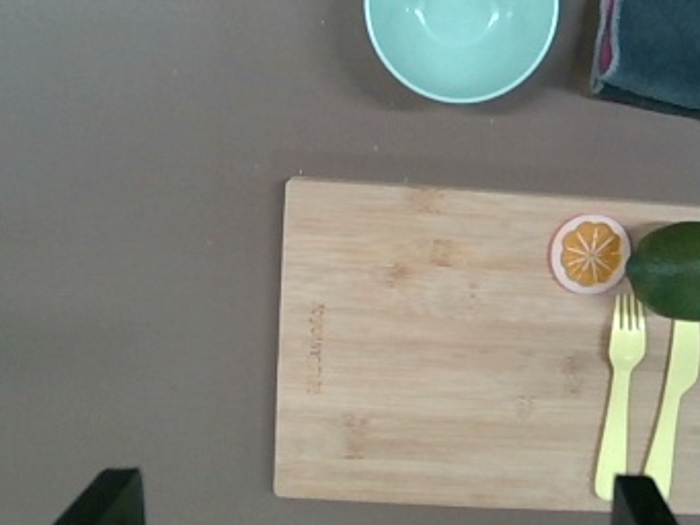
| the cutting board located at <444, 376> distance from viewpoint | 0.576 m |
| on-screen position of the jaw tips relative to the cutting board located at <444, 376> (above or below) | below |
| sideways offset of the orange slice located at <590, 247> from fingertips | right: 0.121 m |
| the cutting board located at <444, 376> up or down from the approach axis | down |
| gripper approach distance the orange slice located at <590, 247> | 0.395 m |
